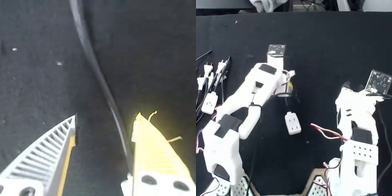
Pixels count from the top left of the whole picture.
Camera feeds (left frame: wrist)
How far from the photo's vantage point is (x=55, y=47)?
120mm

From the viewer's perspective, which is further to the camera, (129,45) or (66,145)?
(129,45)

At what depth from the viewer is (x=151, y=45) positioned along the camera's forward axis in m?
0.126

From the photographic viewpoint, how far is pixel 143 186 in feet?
0.235

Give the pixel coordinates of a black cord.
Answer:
[92, 65]

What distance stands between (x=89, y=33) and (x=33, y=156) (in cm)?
8.0

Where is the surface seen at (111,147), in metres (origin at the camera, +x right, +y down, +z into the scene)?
(0.010, 0.038, 0.144)

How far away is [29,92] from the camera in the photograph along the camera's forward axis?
12.6 cm

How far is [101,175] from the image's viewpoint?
5.93 inches

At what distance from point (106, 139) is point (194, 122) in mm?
69

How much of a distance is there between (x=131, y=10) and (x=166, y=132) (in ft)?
0.304

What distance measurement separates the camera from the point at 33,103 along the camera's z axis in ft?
0.422

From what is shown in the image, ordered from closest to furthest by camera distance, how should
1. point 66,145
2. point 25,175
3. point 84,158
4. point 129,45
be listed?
point 25,175 → point 66,145 → point 129,45 → point 84,158

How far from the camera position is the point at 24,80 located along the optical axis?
12.4 cm

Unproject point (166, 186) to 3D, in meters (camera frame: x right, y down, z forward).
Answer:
(0.026, 0.034, 0.071)

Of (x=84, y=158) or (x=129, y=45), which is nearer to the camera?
(x=129, y=45)

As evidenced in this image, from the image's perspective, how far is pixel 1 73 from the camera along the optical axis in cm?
12.1

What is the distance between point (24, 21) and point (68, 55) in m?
0.033
